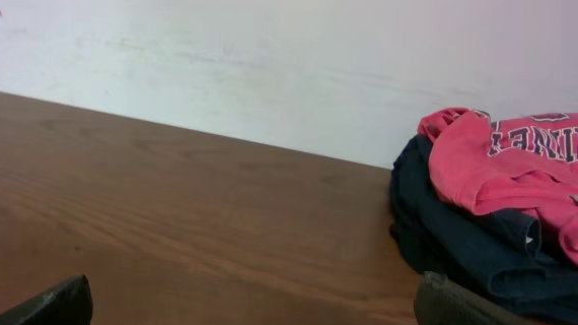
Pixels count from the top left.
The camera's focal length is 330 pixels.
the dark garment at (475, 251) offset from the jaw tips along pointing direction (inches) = 6.9
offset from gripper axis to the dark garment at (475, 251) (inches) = 8.1 right; 4.4 down
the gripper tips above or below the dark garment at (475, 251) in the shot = below
